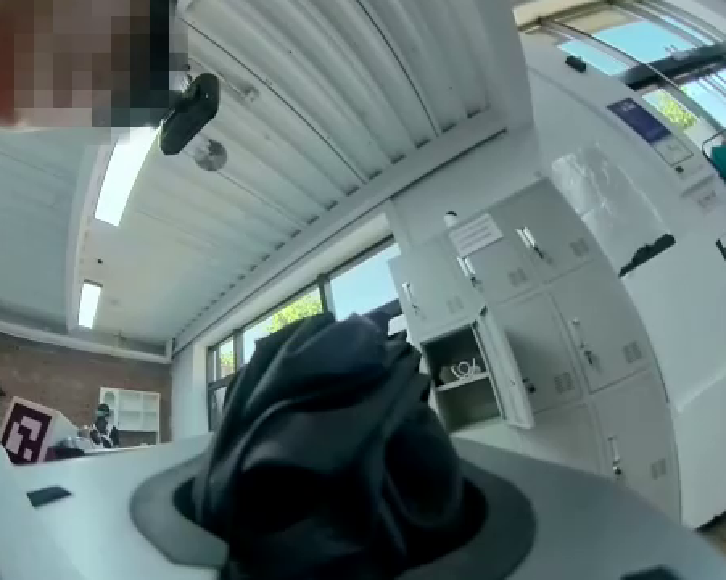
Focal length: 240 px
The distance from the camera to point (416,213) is 188.3 cm.
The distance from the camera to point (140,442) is 243.2 cm.
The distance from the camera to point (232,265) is 253.0 cm.
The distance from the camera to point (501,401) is 83.8 cm.
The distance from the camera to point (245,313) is 286.8 cm.
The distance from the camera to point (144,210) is 160.0 cm.
